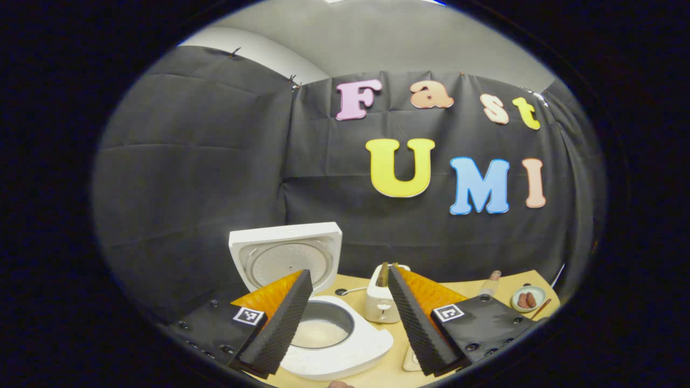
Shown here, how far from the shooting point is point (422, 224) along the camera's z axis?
796 mm

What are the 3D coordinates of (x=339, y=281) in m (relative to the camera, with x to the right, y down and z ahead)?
(-0.027, 0.518, 0.816)

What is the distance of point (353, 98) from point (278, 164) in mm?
657

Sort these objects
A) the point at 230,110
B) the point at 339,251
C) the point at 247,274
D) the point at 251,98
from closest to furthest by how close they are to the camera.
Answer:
the point at 247,274 → the point at 339,251 → the point at 230,110 → the point at 251,98

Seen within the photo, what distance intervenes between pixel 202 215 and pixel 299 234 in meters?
0.610

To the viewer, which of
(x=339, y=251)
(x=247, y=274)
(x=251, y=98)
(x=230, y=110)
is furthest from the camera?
(x=251, y=98)

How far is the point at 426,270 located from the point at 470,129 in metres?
0.910

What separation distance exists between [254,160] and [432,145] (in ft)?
3.113

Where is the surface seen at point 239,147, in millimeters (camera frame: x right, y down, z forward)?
(-558, -291, 757)

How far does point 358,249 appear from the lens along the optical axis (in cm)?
91.8

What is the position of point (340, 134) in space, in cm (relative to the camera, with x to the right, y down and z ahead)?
(-2.3, -39.5, 92.1)

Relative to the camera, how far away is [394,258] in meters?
0.859

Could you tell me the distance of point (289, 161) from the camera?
3.321 feet

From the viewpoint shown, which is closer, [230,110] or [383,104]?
[230,110]

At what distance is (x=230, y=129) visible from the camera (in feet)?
2.284

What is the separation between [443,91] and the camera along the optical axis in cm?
70.3

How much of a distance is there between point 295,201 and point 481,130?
1179 millimetres

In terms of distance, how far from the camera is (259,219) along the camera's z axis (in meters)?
0.866

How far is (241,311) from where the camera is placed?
2.37 inches

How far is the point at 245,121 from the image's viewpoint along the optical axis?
2.514 ft

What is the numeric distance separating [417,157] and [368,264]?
0.712 m

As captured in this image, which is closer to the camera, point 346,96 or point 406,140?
point 406,140
